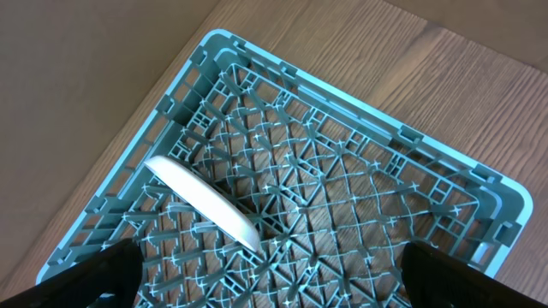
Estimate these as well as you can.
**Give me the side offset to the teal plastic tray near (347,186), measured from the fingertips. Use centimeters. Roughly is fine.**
12cm right

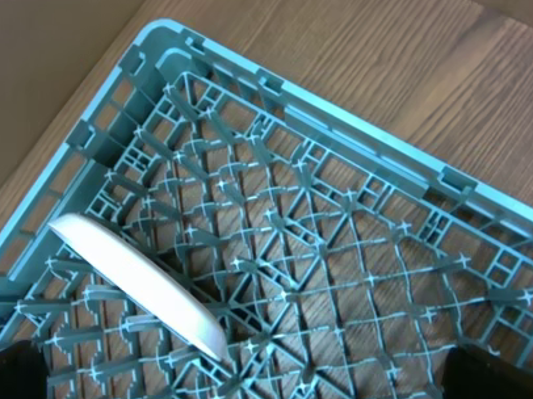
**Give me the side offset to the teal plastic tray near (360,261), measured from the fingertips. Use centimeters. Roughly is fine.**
12cm right

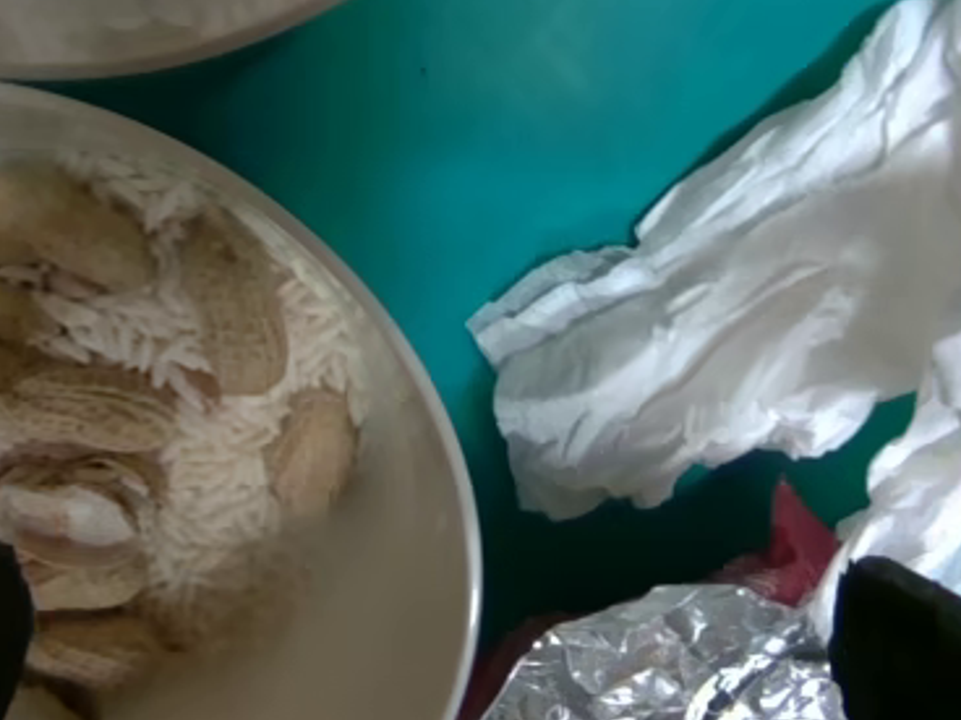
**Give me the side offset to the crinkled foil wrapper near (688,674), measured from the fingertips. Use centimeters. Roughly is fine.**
4cm right

